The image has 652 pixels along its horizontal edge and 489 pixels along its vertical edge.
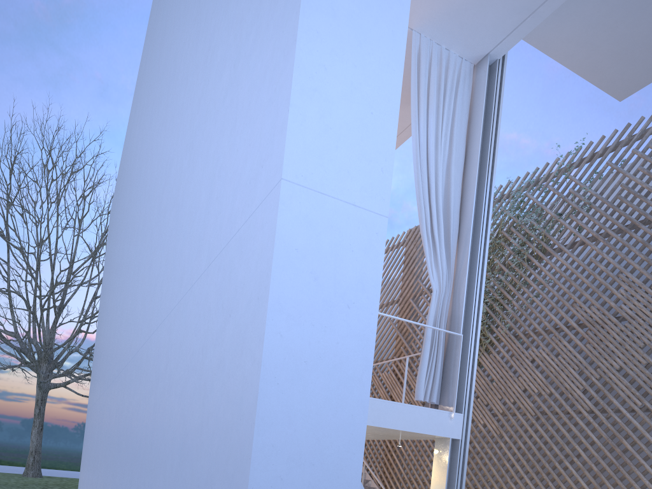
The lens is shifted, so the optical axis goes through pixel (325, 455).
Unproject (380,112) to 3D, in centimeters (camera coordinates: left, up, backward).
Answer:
(-9, 56, -86)

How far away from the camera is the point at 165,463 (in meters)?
1.40

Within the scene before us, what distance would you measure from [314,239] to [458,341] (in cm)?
271

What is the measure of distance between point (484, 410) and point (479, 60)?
2.96m

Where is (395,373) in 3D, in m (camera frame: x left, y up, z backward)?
(-0.90, 1.05, -6.75)

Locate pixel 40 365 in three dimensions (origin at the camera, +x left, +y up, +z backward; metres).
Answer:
(6.87, 2.16, -12.60)

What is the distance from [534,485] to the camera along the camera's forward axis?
489 cm

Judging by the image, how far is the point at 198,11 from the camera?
5.71ft

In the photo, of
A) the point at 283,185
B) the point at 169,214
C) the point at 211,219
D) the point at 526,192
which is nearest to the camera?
the point at 283,185

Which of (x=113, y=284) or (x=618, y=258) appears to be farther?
(x=618, y=258)

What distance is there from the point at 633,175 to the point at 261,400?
5.05 m

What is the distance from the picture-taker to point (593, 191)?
4627mm

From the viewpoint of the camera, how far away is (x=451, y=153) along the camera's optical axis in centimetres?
341

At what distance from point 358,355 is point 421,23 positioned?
11.4 ft

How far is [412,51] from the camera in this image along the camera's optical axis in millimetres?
3270

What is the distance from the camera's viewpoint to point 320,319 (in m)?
0.82

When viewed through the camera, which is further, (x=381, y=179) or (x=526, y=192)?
(x=526, y=192)

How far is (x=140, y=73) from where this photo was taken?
4447mm

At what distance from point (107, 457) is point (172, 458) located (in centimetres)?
211

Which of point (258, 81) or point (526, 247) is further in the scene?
point (526, 247)

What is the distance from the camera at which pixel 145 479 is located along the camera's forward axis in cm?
171

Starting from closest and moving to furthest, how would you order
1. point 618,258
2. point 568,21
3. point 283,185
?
point 283,185 → point 568,21 → point 618,258

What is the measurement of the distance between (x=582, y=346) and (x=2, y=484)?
10.2m
